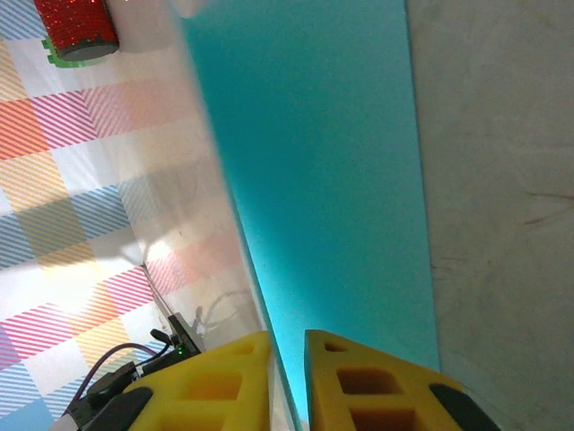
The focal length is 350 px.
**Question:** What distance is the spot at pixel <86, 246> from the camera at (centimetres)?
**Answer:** around 66.1 cm

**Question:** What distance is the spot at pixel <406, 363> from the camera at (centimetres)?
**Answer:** around 7.1 cm

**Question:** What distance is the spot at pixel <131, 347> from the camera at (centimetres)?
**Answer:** around 73.7 cm

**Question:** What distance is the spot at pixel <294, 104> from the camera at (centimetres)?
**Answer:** around 9.6 cm

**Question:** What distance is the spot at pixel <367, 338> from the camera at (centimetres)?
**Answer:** around 10.6 cm

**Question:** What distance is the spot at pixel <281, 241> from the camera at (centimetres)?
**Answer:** around 13.2 cm

